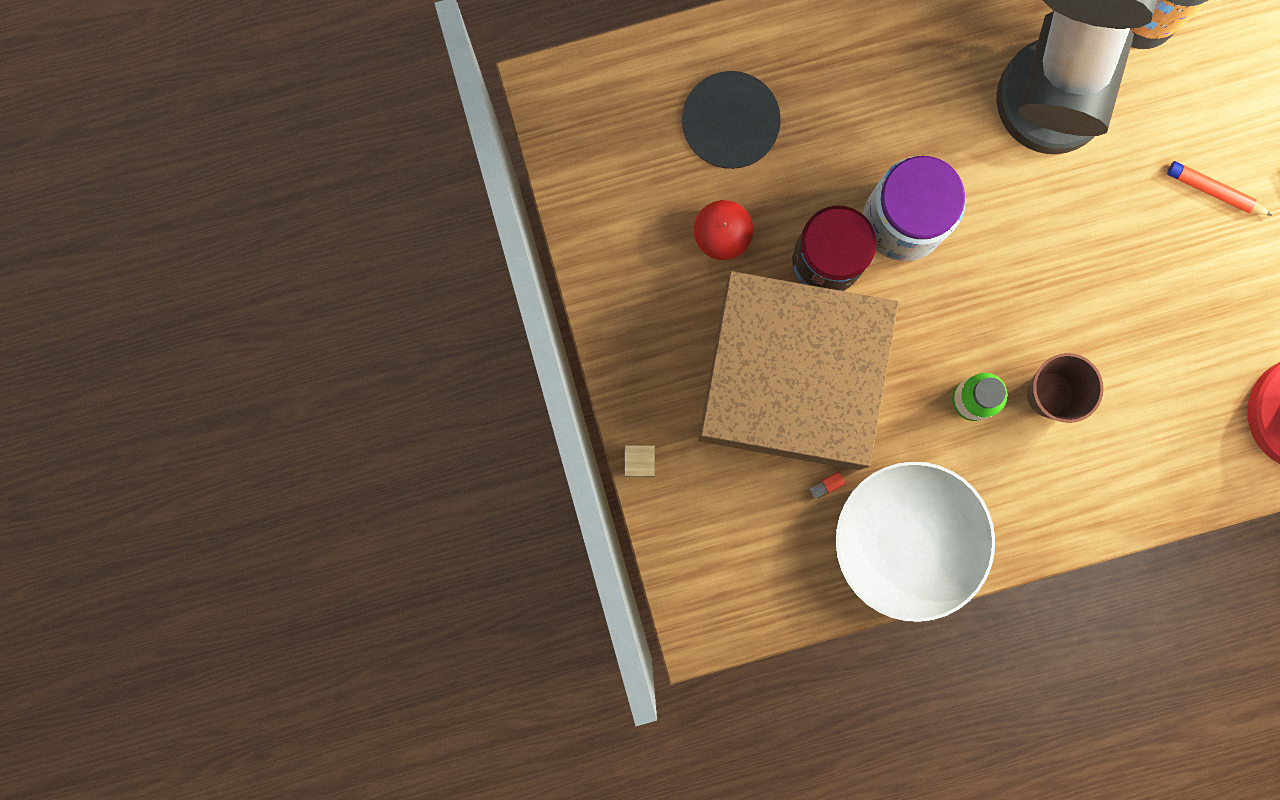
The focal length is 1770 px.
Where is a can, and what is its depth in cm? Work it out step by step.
Location: (834, 248)
Endpoints: (817, 285), (854, 210)
Size in pixels = √((854 − 817)² + (285 − 210)²) = 84 px
True size ≈ 8.2 cm
Distance from the camera = focal length × true size / size in pixels = 1770 × 8.2 / 84 = 172.8 cm
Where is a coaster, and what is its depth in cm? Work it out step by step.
Location: (731, 119)
Endpoints: (687, 141), (774, 98)
Size in pixels = √((774 − 687)² + (141 − 98)²) = 97 px
True size ≈ 10.2 cm
Distance from the camera = focal length × true size / size in pixels = 1770 × 10.2 / 97 = 186.1 cm
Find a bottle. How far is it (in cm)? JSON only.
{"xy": [979, 397], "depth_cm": 174.0}
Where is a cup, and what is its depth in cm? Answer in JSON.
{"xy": [1066, 388], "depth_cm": 182.7}
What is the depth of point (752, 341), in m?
1.737
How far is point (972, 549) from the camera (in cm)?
179.7
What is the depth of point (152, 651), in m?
2.422
